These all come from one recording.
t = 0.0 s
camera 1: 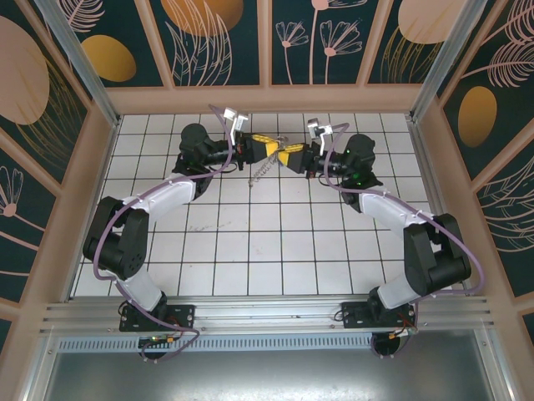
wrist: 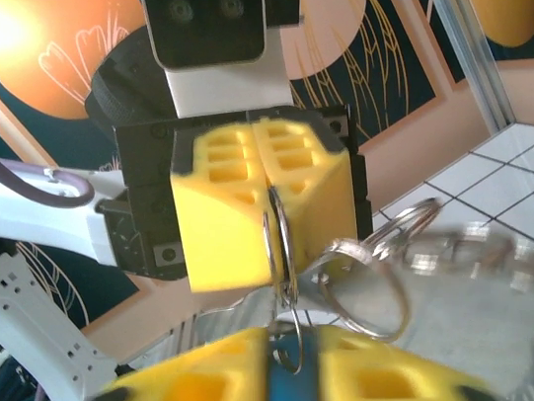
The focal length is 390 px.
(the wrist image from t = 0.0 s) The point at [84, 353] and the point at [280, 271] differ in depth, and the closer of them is the point at [280, 271].
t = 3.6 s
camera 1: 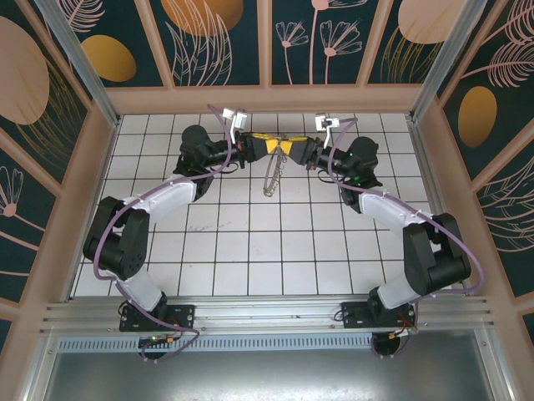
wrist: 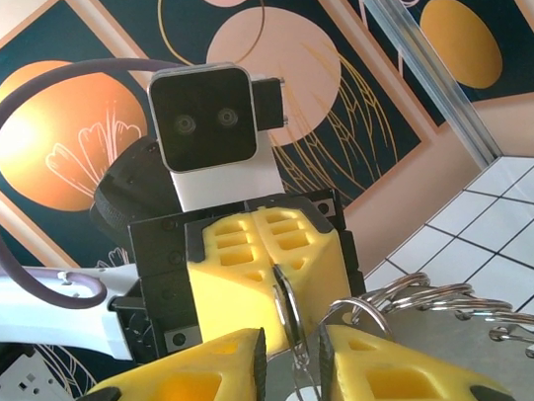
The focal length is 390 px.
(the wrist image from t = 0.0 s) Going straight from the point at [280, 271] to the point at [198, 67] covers 9.5 cm.
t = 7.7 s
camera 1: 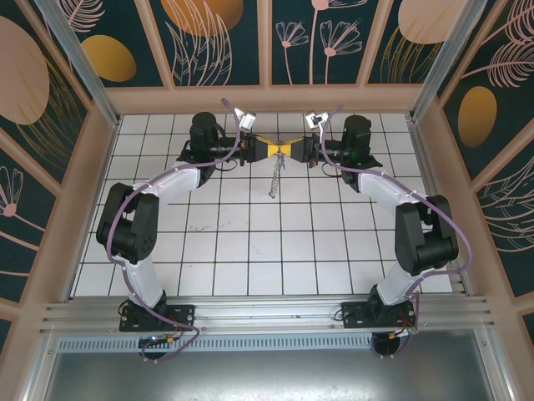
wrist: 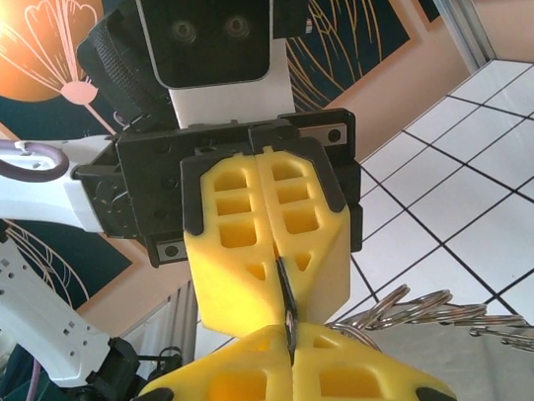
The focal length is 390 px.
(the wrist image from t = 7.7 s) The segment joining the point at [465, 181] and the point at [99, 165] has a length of 43.5 cm.
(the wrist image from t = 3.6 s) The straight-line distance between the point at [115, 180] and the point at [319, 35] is 59.9 cm.
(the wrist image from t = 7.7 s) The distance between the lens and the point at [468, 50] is 70.9 cm.
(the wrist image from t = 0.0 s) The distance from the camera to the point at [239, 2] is 13.9 cm.
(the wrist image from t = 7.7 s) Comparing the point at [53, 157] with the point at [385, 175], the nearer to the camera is the point at [53, 157].
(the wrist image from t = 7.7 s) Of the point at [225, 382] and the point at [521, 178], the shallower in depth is the point at [225, 382].
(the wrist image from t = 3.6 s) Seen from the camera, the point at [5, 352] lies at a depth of 39.2 cm.
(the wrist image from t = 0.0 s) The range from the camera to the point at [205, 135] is 13.0 cm.
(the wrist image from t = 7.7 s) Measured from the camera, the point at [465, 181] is 49.6 cm away.
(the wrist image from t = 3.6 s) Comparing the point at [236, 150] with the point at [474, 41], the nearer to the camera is the point at [236, 150].
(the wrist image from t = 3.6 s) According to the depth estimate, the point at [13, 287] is 32.0 cm from the camera.
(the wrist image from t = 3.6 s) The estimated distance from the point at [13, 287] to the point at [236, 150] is 25.3 cm.
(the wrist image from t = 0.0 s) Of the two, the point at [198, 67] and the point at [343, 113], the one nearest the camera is the point at [198, 67].
